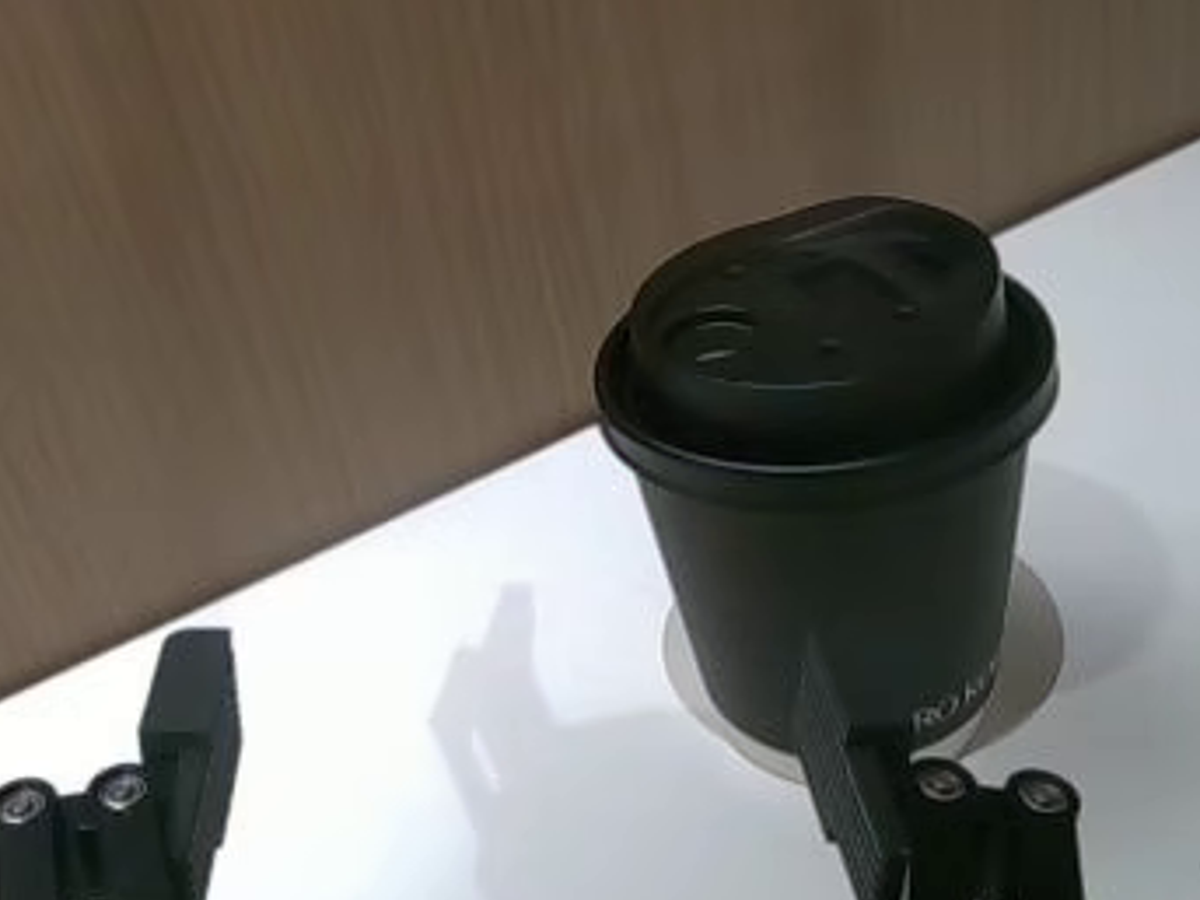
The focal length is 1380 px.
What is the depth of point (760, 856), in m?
0.293
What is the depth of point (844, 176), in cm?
46.5
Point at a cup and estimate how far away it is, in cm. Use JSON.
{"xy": [827, 383], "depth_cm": 24.4}
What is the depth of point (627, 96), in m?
0.415
